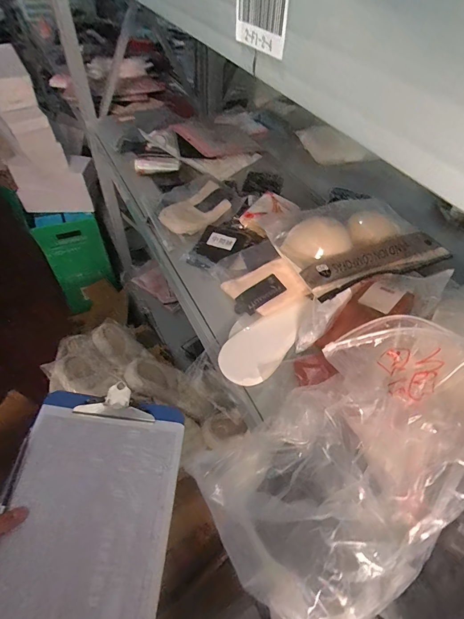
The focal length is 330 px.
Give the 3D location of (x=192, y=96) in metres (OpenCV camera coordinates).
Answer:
(-0.125, -0.677, 1.045)

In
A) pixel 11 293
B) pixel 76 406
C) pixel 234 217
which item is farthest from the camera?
pixel 11 293

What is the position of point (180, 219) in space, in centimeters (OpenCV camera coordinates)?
(-10.3, -18.1, 65.9)

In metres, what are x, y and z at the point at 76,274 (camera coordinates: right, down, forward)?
(-0.733, -0.163, 1.554)

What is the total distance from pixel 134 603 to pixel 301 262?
0.523 meters

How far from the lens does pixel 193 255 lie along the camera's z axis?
61.2 cm

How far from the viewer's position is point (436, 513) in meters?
0.299

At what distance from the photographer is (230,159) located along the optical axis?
81.8cm

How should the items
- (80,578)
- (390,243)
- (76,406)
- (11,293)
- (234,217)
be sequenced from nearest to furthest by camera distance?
1. (80,578)
2. (76,406)
3. (390,243)
4. (234,217)
5. (11,293)

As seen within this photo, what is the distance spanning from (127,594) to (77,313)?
4.950 ft

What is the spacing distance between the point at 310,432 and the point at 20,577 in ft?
1.196

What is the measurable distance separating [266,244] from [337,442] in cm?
38.1

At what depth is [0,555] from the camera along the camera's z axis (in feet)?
1.225

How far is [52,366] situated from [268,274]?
23.91 inches

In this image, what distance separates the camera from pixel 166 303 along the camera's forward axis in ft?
3.812

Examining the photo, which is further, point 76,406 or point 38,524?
point 76,406

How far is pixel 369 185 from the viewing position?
88.5cm

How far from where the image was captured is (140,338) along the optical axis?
1.069 meters

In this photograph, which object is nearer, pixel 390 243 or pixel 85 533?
pixel 85 533

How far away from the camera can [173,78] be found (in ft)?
3.793

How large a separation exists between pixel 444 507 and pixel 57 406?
1.590 ft

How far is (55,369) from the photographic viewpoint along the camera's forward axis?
0.806 meters

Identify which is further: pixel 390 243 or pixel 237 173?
pixel 237 173
